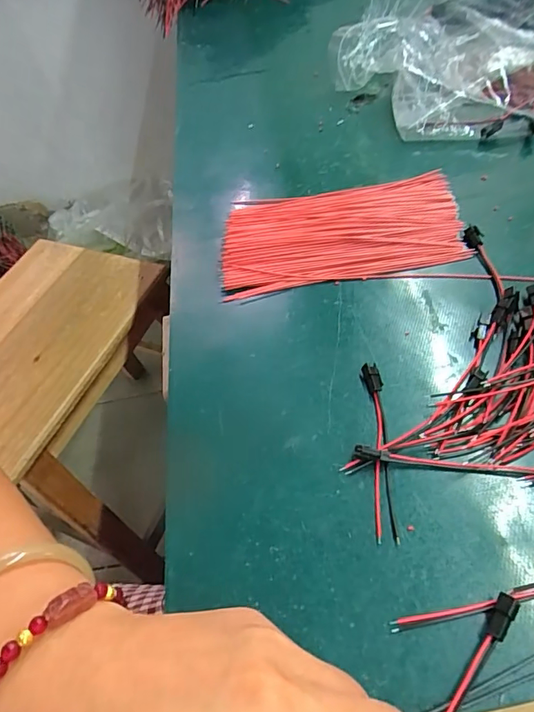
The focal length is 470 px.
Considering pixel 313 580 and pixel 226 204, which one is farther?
pixel 226 204

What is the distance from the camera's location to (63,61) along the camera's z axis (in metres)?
0.997

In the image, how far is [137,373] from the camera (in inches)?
45.88

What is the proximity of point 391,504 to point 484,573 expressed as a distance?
0.050 m

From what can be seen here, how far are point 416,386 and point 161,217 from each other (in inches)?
46.72

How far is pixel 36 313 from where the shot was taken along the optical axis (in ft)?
2.225

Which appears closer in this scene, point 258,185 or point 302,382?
point 302,382

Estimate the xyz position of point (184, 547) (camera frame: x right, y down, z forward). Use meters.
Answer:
(-0.043, 0.099, 0.243)

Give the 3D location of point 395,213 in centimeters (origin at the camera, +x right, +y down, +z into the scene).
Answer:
(9.7, -10.7, 35.5)

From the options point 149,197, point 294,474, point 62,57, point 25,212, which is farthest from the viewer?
point 25,212

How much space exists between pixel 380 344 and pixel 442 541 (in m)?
0.123

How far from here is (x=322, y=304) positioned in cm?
32.7

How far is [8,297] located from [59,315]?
0.107 metres

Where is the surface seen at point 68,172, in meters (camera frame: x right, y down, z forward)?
(-0.568, -0.524, 1.343)

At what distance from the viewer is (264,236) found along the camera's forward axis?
0.357 metres

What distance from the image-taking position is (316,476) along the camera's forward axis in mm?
257

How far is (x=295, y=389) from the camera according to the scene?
11.49 inches

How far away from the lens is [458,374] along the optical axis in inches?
11.09

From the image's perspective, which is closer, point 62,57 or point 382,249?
point 382,249

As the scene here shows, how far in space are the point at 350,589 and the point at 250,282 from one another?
20.9cm

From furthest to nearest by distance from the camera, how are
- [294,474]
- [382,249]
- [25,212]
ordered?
1. [25,212]
2. [382,249]
3. [294,474]

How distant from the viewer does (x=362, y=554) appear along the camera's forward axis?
0.231 metres

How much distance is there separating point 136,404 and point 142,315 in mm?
497
